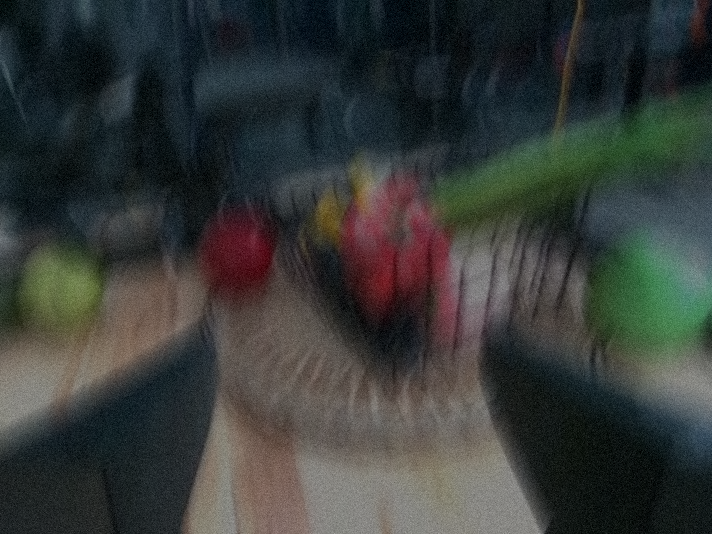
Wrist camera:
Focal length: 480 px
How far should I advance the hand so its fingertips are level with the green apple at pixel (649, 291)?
8.3 in.
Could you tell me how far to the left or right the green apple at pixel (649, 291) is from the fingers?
Right: 8.8 in.
